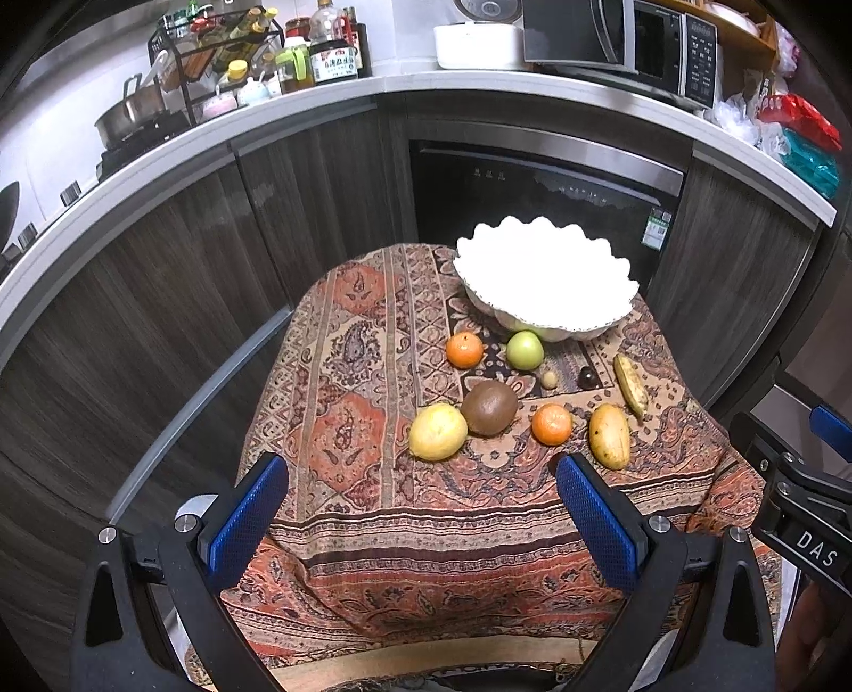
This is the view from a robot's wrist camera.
**How far should the yellow round fruit near 439,428 move left/right, up/down and forward/back, in the camera's frame, to reach where the brown kiwi near 489,407 is? [centimetres]**
right 5.3 cm, then up 1.8 cm, then forward 1.7 cm

**Is the brown kiwi narrow enough to fit between gripper fingers that open to 10 cm?**
yes

**If the patterned cloth near 392,563 is the reference, is the white scalloped bowl near 554,282 closer to the camera or farther away?**
farther

**relative to the patterned cloth near 392,563, is the white scalloped bowl near 554,282 left or right in the picture?**
right

**Which direction in the image, down or up, should the yellow round fruit near 439,428 be moved toward the white scalloped bowl near 554,282?**
up

**Image question: is the brown kiwi up or down from the patterned cloth near 392,563?**
up

**Would the yellow round fruit near 439,428 turn out too wide for fingers spreading to 7.9 cm?**
no

